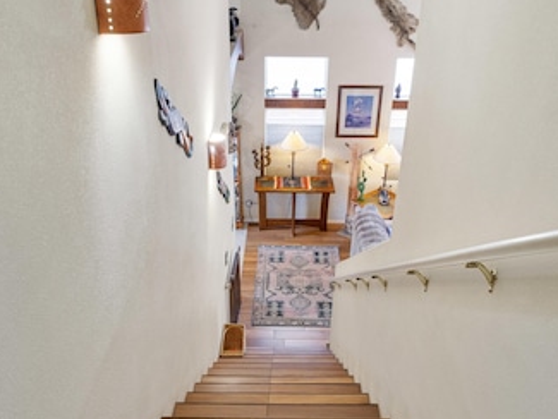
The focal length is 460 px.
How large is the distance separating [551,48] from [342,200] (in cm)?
709

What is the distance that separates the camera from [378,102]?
728cm

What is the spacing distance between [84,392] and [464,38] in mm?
1686

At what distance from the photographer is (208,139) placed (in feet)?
13.8

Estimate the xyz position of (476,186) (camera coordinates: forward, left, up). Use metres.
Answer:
(1.46, -0.62, 0.07)

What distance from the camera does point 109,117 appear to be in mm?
1590

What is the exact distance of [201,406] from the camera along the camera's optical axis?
2817 millimetres

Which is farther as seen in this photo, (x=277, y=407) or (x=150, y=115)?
(x=277, y=407)

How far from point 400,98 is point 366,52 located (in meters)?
1.02

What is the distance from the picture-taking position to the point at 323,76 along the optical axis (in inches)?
287

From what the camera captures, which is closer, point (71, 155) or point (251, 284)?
point (71, 155)

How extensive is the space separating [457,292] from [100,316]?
3.84 feet

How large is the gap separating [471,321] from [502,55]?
0.77 m

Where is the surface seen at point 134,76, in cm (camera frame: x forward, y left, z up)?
(189, 59, 55)

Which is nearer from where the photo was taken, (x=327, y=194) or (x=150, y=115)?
(x=150, y=115)

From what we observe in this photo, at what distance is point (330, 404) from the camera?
2.68 meters

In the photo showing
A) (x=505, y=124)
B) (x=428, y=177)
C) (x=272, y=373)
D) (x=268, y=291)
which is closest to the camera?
(x=505, y=124)

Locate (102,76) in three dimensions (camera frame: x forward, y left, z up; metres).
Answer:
(1.52, 0.58, 0.44)

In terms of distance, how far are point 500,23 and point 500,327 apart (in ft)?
2.73

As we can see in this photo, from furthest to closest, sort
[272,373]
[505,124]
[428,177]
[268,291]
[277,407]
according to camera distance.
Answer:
1. [268,291]
2. [272,373]
3. [277,407]
4. [428,177]
5. [505,124]

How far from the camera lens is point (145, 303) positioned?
82.3 inches

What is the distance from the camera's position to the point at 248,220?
8420 mm

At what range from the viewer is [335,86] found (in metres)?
7.15
